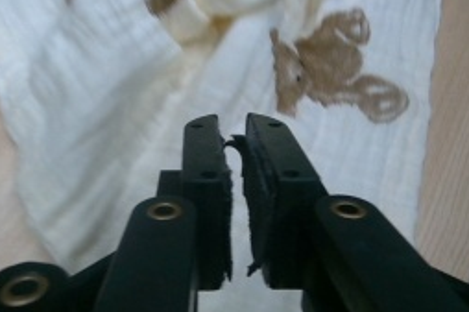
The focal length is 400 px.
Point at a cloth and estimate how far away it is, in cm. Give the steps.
Position in the image: (141, 34)
Endpoints: (2, 111), (431, 69)
Apparent size = sqrt((431 - 2)^2 + (111 - 69)^2) = 431 px
Physical size: about 20.8 cm
Depth = focal length * physical size / apparent size = 400 * 20.8 / 431 = 19.3 cm
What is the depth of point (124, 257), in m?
0.063
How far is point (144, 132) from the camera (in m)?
0.171
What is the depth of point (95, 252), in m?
0.147
